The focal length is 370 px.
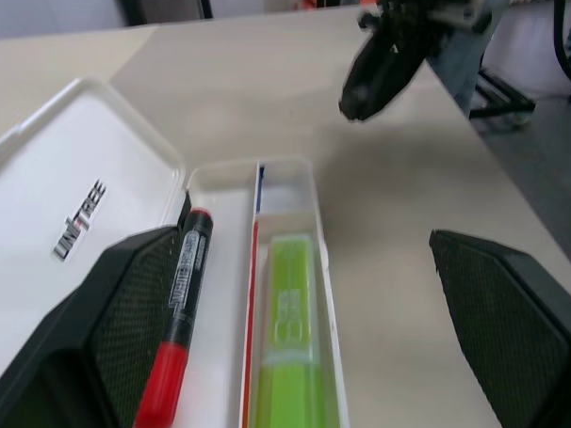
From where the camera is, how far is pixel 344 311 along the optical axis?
0.175 meters

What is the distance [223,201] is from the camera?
0.244 m

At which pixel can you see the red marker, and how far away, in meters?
(174, 317), 0.157 meters

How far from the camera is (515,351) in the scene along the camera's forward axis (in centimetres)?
6.7

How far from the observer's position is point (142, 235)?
0.088 meters

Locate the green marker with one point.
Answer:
(290, 364)

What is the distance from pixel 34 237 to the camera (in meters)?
0.143

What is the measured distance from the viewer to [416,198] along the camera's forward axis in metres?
0.230

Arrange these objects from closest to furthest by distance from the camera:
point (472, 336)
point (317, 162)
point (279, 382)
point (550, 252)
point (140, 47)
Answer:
point (472, 336) < point (279, 382) < point (550, 252) < point (317, 162) < point (140, 47)

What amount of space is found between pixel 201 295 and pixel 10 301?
0.270 feet

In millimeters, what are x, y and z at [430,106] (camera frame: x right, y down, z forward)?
(126, -94, 323)

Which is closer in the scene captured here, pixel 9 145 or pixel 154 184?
pixel 9 145

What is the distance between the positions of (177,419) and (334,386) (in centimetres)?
6.3

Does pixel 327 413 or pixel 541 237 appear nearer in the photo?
pixel 327 413

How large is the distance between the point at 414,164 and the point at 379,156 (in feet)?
0.082

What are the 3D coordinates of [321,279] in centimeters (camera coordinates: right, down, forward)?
(1.7, 3.2, 17.8)

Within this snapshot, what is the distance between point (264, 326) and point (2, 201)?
11.3cm

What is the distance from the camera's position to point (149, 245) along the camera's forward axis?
0.265 feet

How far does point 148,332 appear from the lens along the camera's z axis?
0.078 metres
